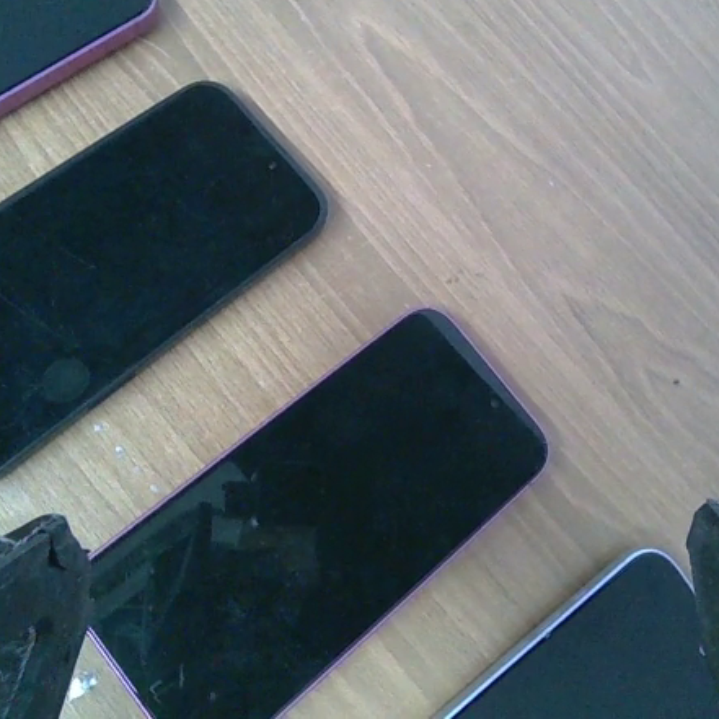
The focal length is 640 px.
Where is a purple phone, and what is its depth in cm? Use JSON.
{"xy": [243, 587], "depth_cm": 18.9}
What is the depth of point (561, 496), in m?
0.224
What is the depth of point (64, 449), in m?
0.196
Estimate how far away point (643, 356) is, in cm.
24.4
